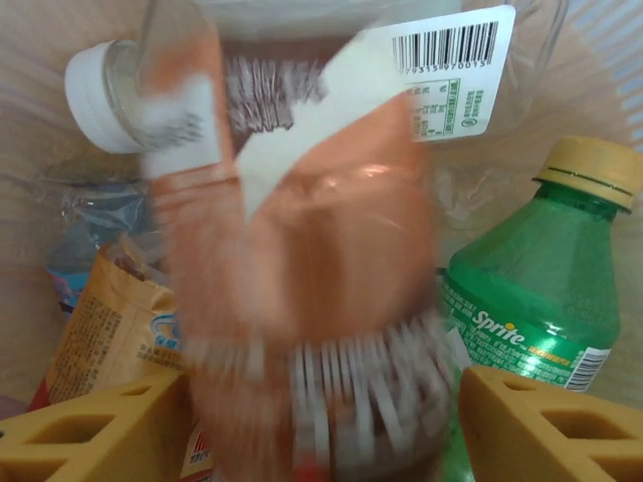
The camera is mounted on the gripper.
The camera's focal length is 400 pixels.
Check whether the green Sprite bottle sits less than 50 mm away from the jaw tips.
No
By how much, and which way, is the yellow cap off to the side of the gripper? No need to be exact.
For the yellow cap: 88 mm right.
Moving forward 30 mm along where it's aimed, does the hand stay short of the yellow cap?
Yes
